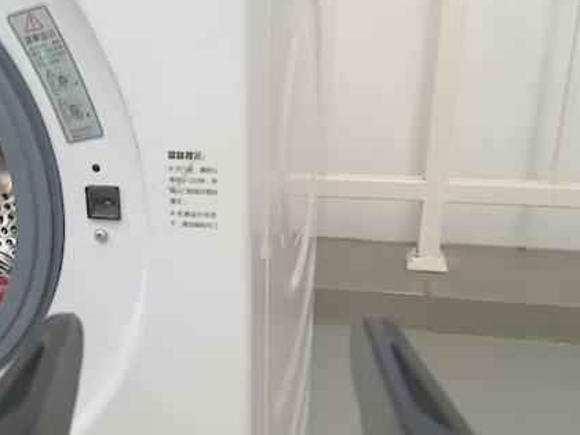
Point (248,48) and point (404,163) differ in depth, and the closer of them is point (248,48).
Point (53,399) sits 3.2 in from the camera.
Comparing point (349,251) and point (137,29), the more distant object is point (349,251).
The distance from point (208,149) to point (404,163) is 42.2 in.
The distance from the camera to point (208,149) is 14.8 in.
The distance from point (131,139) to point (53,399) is 12.9 in.
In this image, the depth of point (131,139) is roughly 15.6 in.
